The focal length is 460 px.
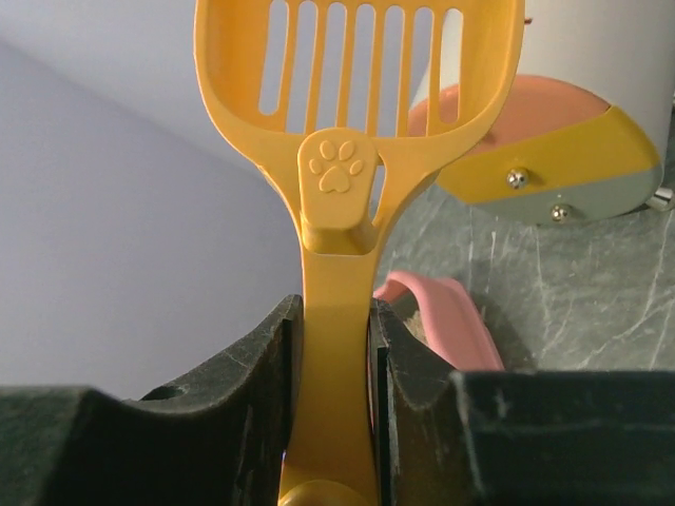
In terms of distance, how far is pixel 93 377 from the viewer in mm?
796

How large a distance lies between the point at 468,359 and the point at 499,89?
381 millimetres

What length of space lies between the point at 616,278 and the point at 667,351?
90 millimetres

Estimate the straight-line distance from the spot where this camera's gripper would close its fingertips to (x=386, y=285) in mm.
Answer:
455

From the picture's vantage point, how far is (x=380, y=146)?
0.439ft

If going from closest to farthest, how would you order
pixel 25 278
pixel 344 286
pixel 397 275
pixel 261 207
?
pixel 344 286 < pixel 397 275 < pixel 25 278 < pixel 261 207

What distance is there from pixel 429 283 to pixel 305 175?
0.461 metres

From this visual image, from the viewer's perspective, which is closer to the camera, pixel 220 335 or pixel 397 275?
pixel 397 275

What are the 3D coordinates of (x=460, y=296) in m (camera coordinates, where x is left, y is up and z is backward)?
(-0.151, -0.053, -0.555)

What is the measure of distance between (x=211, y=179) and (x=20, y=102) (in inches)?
13.86

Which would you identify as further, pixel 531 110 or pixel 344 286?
pixel 531 110

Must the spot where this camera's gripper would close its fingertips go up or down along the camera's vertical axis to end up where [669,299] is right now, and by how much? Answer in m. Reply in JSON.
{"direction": "down", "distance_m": 0.025}

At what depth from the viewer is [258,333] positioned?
0.110 metres

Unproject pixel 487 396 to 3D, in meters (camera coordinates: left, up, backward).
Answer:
(-0.011, -0.011, -0.034)

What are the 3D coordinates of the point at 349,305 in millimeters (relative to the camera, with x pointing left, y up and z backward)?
(-3, -14, -124)

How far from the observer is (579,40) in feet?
1.141

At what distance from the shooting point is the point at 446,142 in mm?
132

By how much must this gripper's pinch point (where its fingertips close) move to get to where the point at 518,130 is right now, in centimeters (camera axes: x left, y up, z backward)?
(-15.7, 12.5, -24.0)

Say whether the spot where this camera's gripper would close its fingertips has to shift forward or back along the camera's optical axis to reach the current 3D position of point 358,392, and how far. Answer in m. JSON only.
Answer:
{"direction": "back", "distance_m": 0.030}

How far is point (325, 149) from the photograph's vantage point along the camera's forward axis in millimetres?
115

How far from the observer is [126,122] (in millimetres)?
914

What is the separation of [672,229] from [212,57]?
0.467 meters

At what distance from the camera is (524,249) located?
22.63 inches

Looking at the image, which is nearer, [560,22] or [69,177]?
[560,22]

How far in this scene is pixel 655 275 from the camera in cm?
42.8

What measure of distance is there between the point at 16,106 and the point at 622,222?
96.2cm

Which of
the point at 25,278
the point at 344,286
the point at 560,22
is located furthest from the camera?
the point at 25,278
